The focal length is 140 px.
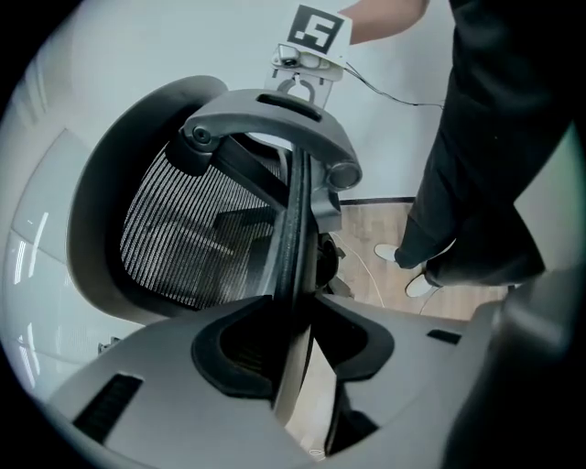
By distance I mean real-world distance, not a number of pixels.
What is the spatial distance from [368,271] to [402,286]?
0.859 feet

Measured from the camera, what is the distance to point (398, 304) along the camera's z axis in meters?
0.731

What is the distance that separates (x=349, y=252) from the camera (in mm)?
1011

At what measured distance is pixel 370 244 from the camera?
0.973m

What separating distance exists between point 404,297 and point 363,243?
49.0 centimetres

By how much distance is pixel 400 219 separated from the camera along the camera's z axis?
94.3 centimetres

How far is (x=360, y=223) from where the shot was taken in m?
1.067

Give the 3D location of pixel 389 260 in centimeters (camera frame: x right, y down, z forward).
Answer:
(67.0, 18.7, 84.0)

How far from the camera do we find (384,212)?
40.22 inches

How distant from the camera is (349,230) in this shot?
3.542 feet

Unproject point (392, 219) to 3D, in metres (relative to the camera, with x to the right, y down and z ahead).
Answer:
(0.799, -0.117, 0.974)

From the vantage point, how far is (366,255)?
954 mm

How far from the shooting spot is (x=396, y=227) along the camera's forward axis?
36.78 inches

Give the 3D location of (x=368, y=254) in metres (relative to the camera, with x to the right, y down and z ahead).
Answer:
(0.561, 0.152, 0.952)
